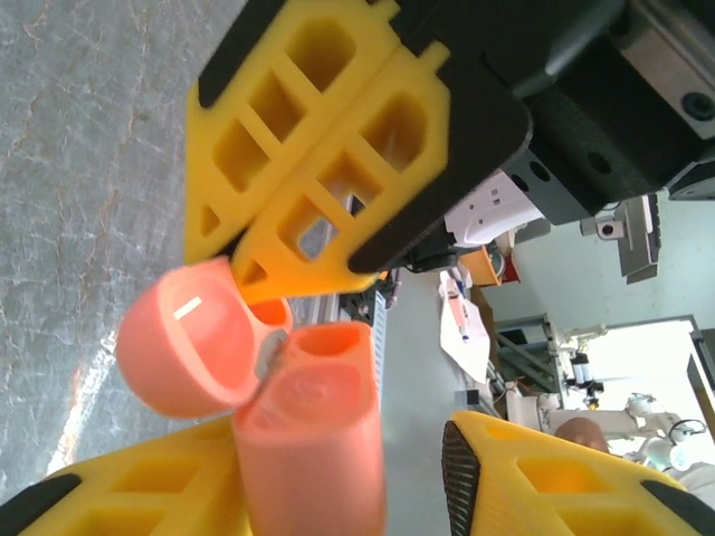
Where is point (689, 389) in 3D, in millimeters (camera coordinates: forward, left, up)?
(3264, -2533, -901)

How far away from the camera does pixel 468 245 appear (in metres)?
0.469

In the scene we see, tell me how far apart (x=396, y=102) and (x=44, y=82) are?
26.9 centimetres

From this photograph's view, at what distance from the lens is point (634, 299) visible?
3.327 meters

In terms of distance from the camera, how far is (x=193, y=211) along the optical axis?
0.088 m

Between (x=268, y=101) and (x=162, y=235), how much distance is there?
0.824 ft

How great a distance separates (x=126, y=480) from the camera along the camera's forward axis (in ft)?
0.226

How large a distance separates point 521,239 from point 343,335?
2376mm

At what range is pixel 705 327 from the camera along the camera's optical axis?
10.415 feet

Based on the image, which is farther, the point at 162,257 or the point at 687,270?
the point at 687,270

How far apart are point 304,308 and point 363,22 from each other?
15.00 inches

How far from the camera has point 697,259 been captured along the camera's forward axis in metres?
3.094

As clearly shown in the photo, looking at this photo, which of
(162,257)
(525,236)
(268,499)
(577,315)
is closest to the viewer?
(268,499)

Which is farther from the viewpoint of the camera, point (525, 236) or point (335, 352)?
point (525, 236)

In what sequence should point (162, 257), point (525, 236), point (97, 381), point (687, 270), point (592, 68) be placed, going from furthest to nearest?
point (687, 270)
point (525, 236)
point (162, 257)
point (97, 381)
point (592, 68)

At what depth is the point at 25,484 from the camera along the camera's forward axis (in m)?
0.203

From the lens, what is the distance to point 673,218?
307.8cm

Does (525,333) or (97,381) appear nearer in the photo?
(97,381)

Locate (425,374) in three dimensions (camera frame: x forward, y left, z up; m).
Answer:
(0.707, -0.117, -0.170)

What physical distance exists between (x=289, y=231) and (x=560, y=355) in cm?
357.2

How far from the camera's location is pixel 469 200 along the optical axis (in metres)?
0.456

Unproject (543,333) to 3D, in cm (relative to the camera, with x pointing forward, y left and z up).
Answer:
(337.2, -147.5, -49.5)

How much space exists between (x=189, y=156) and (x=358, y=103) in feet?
0.116
